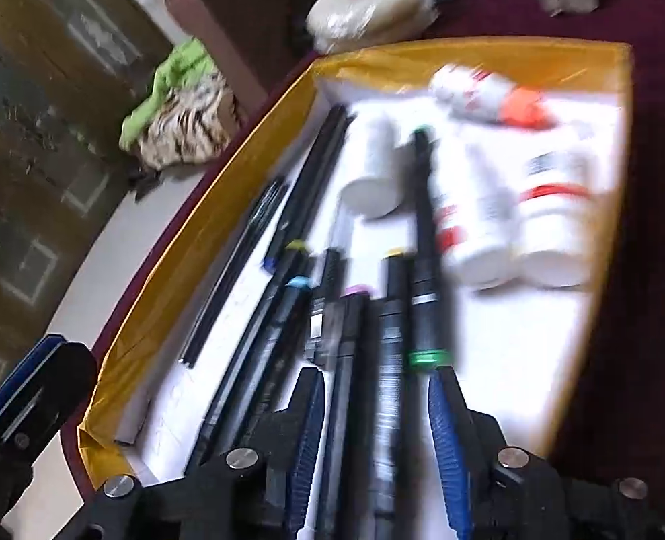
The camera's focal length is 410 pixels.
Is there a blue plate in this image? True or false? False
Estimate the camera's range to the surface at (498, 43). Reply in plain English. That's 19.9 centimeters.
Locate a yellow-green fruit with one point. This photo doesn't show any yellow-green fruit.
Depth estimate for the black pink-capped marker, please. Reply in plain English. 15.1 centimeters.
